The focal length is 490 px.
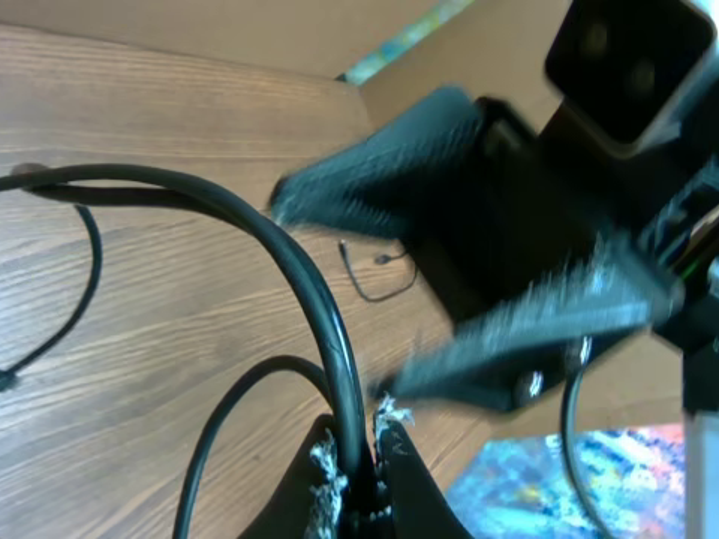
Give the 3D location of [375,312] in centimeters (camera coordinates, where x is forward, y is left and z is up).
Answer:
(85.8, -2.8, -7.5)

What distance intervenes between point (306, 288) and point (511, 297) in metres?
0.101

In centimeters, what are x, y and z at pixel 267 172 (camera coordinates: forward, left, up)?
(77.6, 14.6, 15.3)

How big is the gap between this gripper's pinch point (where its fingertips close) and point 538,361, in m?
0.061

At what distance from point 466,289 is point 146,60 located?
2.195 feet

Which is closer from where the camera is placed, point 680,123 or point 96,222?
point 680,123

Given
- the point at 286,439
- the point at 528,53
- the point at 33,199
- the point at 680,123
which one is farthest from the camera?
the point at 528,53

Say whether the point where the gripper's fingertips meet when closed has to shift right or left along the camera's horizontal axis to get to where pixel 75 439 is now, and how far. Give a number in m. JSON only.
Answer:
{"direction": "left", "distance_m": 0.277}

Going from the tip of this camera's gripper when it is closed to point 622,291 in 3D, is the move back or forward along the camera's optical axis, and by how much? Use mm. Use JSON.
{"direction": "forward", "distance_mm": 36}

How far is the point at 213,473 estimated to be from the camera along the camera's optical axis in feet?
1.846

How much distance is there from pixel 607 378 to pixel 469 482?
423 mm

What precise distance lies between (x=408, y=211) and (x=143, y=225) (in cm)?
49.9

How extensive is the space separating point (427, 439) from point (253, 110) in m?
0.637

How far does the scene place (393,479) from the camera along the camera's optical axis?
6.7cm

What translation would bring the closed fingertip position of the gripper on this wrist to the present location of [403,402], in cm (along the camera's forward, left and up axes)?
(1.8, -1.0, 0.3)

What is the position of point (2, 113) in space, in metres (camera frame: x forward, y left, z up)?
(0.520, 0.380, 0.167)

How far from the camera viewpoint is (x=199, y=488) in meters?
0.546

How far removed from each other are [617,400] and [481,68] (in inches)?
25.53

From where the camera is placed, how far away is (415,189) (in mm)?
174

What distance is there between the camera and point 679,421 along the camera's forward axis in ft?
2.611

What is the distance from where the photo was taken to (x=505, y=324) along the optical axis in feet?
0.398

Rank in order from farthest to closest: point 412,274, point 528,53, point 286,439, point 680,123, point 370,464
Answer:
point 412,274, point 528,53, point 286,439, point 680,123, point 370,464

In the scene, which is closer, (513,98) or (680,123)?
(680,123)

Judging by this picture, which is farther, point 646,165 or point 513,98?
point 513,98

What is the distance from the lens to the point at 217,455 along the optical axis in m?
0.573

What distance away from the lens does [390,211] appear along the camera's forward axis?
17.8 cm

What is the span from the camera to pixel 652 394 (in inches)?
32.11
